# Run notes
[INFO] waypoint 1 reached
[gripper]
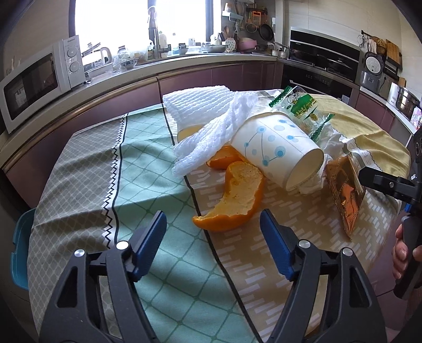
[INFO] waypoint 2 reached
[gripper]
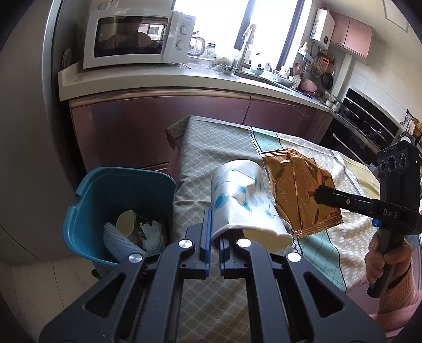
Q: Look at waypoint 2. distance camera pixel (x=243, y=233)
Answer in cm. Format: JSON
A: {"answer_cm": 9.2}
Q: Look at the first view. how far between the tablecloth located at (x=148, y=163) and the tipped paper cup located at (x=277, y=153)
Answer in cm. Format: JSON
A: {"answer_cm": 15.3}
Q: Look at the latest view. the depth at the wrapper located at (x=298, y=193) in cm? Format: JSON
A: {"answer_cm": 16.5}
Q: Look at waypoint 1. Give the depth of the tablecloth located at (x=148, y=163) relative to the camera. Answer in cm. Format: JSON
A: {"answer_cm": 19.7}
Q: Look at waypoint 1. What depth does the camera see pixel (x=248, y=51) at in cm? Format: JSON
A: {"answer_cm": 143.0}
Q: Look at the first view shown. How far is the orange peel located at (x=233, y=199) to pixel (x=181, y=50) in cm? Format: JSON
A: {"answer_cm": 136.1}
